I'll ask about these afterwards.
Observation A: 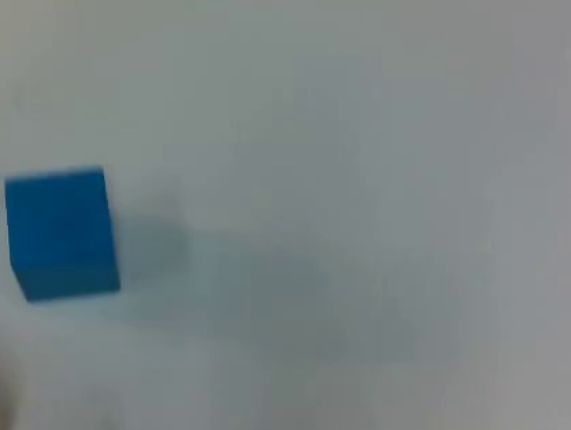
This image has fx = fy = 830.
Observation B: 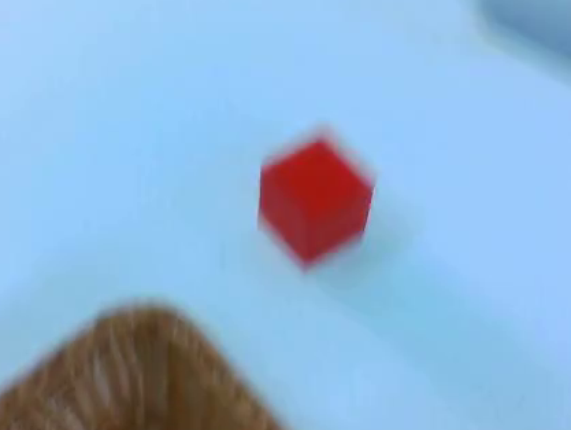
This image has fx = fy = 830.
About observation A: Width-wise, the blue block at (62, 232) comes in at 4.9 centimeters.
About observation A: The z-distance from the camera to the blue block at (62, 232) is 39.7 centimeters.
